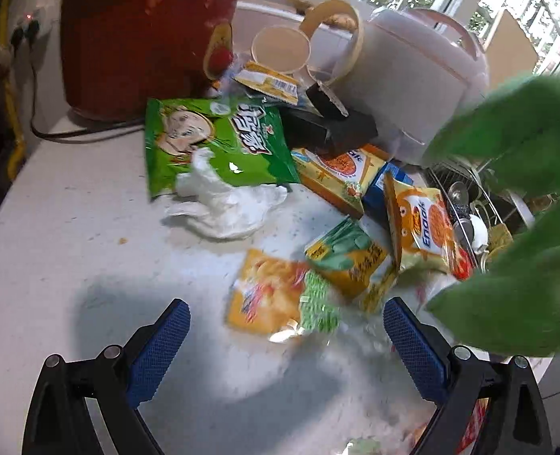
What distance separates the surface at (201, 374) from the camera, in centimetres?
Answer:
11.9 cm from the camera.
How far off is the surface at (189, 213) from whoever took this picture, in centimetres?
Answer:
The camera is 16.0 cm from the surface at (189, 213).
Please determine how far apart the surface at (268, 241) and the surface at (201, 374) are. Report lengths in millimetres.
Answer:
Close to 107 mm.
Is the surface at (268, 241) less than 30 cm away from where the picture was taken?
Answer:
yes
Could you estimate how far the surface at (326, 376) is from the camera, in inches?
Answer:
The depth is 5.4 in.
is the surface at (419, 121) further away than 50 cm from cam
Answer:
no
